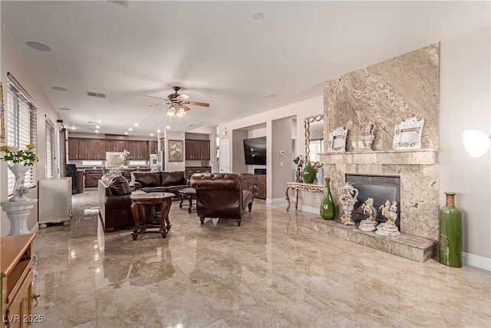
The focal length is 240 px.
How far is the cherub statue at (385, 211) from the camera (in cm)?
346.1
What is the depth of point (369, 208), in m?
3.609
